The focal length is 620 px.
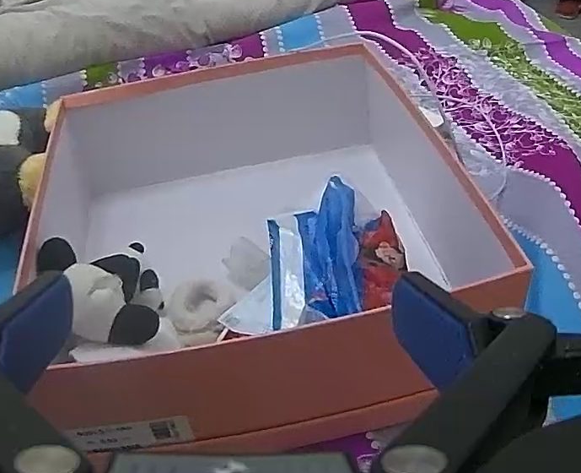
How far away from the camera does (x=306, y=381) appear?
35.8 centimetres

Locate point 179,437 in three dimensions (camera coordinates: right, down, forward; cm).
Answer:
(-6.6, 12.6, 37.3)

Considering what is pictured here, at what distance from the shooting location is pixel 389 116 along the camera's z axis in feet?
1.876

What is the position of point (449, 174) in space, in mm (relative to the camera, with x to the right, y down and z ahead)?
(117, -43, 448)

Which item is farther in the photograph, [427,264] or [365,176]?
[365,176]

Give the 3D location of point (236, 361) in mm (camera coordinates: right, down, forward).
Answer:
(-28, 68, 335)

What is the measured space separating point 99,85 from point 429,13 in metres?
0.504

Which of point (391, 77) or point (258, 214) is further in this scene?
point (258, 214)

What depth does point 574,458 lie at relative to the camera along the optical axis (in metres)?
0.059

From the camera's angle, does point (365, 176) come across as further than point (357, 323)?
Yes

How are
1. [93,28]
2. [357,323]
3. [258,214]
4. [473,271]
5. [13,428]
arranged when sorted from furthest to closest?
1. [93,28]
2. [258,214]
3. [473,271]
4. [357,323]
5. [13,428]

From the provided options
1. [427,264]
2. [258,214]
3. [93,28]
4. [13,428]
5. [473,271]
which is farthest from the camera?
[93,28]

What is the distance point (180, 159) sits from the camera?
0.634m

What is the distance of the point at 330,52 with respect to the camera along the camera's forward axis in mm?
594

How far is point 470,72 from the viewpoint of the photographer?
2.490ft

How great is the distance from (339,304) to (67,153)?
308 millimetres

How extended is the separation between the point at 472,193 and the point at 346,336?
0.466 ft

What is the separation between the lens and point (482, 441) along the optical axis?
2.65 inches

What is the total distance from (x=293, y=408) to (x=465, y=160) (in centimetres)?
36.4

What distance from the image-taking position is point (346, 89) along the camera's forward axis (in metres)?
0.620

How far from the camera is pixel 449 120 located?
688 mm

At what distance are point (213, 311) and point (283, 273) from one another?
3.55 inches

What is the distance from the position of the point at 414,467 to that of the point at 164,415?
31.7 centimetres
